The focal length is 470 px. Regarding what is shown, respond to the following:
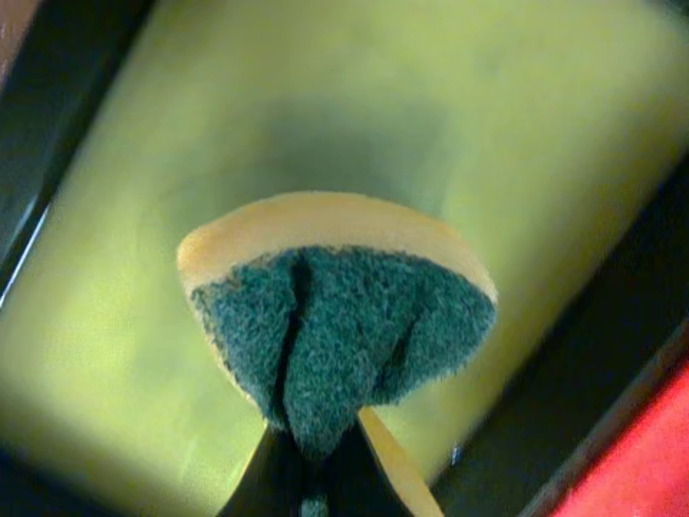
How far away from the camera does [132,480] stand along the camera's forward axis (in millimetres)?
178

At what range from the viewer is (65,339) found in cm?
16.7

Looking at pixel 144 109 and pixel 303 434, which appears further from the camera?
pixel 144 109

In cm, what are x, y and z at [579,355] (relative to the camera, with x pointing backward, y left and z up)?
(-15.3, -7.5, -3.1)

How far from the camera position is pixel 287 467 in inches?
2.60

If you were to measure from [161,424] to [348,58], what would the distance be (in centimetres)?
15.0

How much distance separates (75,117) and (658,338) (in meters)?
0.186

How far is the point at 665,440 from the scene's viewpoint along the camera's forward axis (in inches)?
7.24

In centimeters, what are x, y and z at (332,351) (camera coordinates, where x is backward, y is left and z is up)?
(-7.4, 0.2, -1.5)

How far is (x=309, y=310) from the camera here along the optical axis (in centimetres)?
7.4

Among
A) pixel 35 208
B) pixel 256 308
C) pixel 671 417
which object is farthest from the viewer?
pixel 671 417

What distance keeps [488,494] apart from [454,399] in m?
0.034

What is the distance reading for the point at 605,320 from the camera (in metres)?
0.152

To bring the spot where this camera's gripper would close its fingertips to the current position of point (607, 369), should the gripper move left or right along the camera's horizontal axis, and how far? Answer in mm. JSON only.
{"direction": "right", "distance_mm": 84}

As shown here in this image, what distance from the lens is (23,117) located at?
0.416 ft

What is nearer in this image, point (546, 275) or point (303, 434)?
point (303, 434)

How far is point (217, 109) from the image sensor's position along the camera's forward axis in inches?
6.10

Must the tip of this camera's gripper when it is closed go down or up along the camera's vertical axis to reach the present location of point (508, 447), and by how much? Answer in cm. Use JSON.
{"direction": "down", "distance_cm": 2.9}

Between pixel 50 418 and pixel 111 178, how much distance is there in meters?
0.096

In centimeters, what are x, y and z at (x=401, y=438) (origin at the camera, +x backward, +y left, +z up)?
(-18.0, -2.1, -6.9)

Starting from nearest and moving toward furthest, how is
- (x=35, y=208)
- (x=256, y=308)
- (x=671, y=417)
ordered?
(x=256, y=308), (x=35, y=208), (x=671, y=417)

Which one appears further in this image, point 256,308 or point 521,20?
point 521,20

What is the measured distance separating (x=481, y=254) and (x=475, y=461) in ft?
0.240

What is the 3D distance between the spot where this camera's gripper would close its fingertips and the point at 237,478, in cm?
10.7

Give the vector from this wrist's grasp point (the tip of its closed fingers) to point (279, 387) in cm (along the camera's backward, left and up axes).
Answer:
(1.9, 0.5, 1.3)

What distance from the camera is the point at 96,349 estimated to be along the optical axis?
168 mm

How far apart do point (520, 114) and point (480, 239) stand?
0.044 meters
